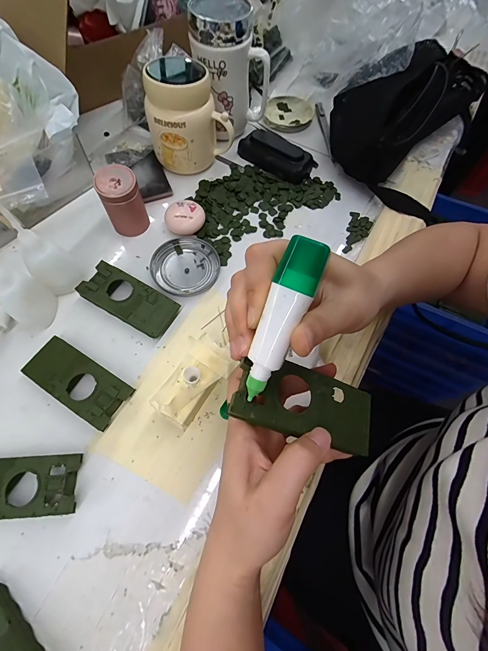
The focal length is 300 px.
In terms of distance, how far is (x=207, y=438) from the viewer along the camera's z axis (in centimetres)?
29.0

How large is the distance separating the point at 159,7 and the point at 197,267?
1.356 feet

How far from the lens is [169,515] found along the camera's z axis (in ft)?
0.865

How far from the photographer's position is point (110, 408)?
279 millimetres

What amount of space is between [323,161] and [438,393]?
79.2cm

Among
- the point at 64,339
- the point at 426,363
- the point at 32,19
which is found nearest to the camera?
the point at 64,339

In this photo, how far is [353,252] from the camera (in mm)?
383

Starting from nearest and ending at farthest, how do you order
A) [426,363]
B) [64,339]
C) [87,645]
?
[87,645] < [64,339] < [426,363]

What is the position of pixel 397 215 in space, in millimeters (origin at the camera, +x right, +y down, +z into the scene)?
(205, -147, 405)

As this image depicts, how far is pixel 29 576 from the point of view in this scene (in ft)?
0.796

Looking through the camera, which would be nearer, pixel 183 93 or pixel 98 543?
pixel 98 543

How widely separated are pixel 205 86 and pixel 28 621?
52.6 centimetres

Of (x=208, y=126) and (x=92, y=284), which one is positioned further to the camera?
(x=208, y=126)

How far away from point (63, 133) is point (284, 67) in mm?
417

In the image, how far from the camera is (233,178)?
0.421 metres

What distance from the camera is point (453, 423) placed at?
0.293 meters

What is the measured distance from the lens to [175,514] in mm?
264

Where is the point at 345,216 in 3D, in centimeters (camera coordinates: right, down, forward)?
(13.9, -14.9, 41.3)

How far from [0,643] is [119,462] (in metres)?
0.130

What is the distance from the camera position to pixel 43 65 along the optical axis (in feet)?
1.102

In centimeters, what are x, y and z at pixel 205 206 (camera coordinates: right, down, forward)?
(-5.0, -15.4, 39.4)

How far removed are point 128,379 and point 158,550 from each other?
0.150 metres

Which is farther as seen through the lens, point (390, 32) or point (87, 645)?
point (390, 32)
